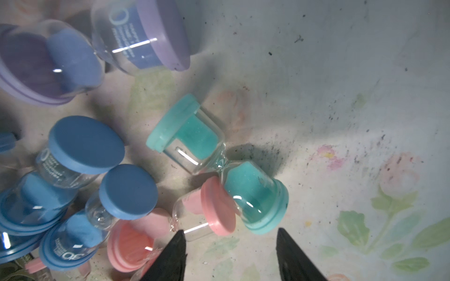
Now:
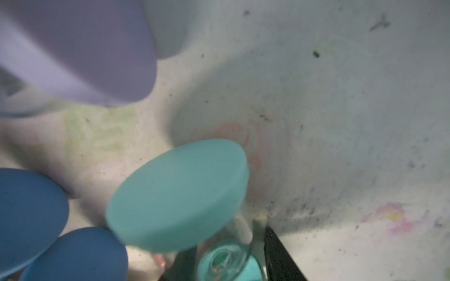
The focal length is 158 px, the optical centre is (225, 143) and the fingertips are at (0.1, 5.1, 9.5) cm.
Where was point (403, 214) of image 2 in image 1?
[334, 153]
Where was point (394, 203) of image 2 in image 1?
[326, 145]
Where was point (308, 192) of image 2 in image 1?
[274, 137]
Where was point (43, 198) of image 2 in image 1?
[112, 138]
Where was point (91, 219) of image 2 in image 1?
[134, 161]
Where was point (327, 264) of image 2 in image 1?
[292, 197]
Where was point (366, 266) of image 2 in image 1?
[319, 198]
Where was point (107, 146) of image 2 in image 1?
[153, 106]
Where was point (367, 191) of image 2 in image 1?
[309, 136]
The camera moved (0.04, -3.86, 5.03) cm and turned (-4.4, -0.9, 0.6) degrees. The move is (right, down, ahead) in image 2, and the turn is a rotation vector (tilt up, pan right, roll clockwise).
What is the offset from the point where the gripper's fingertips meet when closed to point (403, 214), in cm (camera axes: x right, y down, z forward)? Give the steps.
Match in image 1: (334, 153)
Lens distortion: small
Without the rotation = (334, 153) rotated by (4.4, 0.9, -0.6) degrees = (338, 140)
Disparity in y = 140 - 214 = -74 px
Pixels from centre = 140 - 143 = -3 px
Depth = (focal length · move down - pixels from centre · move ahead) / disparity = (158 · (-3.86) - (-3) · 5.03) / (-74) = (-609.88 - (-15.09)) / (-74) = -594.79 / (-74) = 8.0 cm
Right of the camera ≈ 9.1 cm
Down from the camera ≈ 3.4 cm
From the fingertips = (right, down, depth) - fingertips = (9.1, 3.4, 8.0) - (0.1, 5.1, 9.5) = (9.0, -1.7, -1.5) cm
Between the fingers? no
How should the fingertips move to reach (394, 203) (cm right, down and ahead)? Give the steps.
Match in image 1: (326, 145)
Lens distortion: small
Without the rotation = (326, 145) rotated by (4.4, 0.9, -0.6) degrees = (330, 132)
Disparity in y = 132 - 203 = -71 px
Pixels from centre = 132 - 143 = -11 px
Depth = (focal length · move down - pixels from centre · move ahead) / disparity = (158 · (-3.86) - (-11) · 5.03) / (-71) = (-609.88 - (-55.33)) / (-71) = -554.55 / (-71) = 7.8 cm
Right of the camera ≈ 8.4 cm
Down from the camera ≈ 2.7 cm
From the fingertips = (right, down, depth) - fingertips = (8.4, 2.7, 7.8) - (0.1, 5.1, 9.5) = (8.3, -2.4, -1.7) cm
Between the fingers? no
